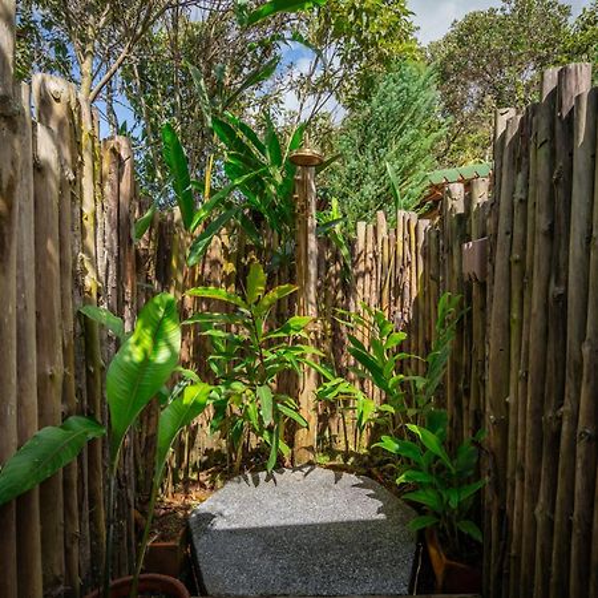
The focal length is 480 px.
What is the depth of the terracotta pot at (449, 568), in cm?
185.0
